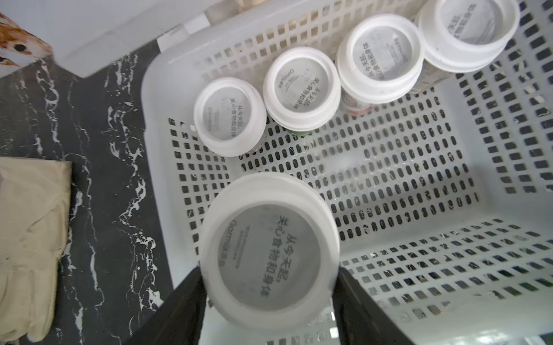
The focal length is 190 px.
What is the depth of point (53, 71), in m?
0.325
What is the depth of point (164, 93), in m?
0.177
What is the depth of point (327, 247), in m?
0.084
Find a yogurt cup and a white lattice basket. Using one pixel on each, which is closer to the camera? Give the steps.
Yogurt cup: pixel (229, 108), depth ≈ 18.8 cm
White lattice basket: pixel (431, 175), depth ≈ 22.3 cm
Compare the depths: 18.8 < 22.3
Answer: yogurt cup
